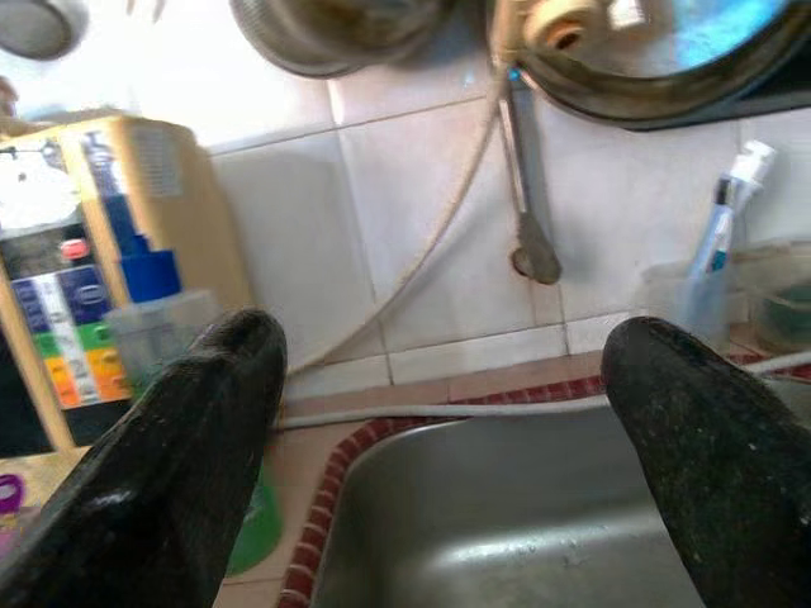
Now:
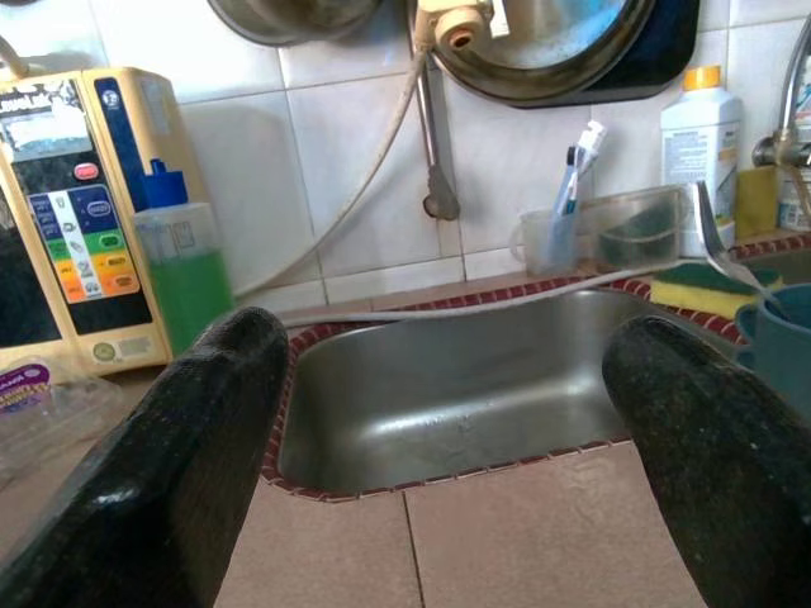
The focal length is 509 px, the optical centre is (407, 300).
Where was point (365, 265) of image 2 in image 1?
[438, 336]
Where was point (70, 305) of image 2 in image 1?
[64, 412]
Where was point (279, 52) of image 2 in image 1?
[328, 84]
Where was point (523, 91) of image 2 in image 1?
[646, 108]
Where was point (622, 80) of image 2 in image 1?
[791, 83]
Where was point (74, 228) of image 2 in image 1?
[64, 319]
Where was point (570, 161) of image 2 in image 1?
[720, 199]
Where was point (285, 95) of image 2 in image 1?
[336, 136]
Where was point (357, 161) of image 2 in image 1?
[427, 209]
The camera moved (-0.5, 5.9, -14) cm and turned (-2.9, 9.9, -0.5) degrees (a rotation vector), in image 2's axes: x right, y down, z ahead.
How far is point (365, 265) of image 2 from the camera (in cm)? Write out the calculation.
Same point in image 1: (438, 336)
Lens distortion: small
Corrected for the turn = (438, 336) rotated by (2.9, -9.9, 0.5) degrees = (350, 310)
Parallax in y = 310 - 265 = 45 px
Pixels from centre = 310 - 300 = 10 px
Depth = (focal length * move down - pixels from centre * move ahead) / parallax = (509 * 5.9 - 10 * (-14)) / 45 = (3003.1 - (-140)) / 45 = 3143.1 / 45 = 69.8 cm
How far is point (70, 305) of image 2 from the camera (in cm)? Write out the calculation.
Same point in image 1: (64, 412)
Lens distortion: small
Corrected for the turn = (64, 412) rotated by (2.9, -9.9, 0.5) degrees = (-79, 396)
Parallax in x = -79 - 70 = -149 px
Pixels from centre = -79 - 407 = -486 px
Depth = (focal length * move right - pixels from centre * move ahead) / parallax = (509 * (-0.5) - (-486) * (-14)) / (-149) = (-254.5 - 6804) / (-149) = -7058.5 / (-149) = 47.4 cm
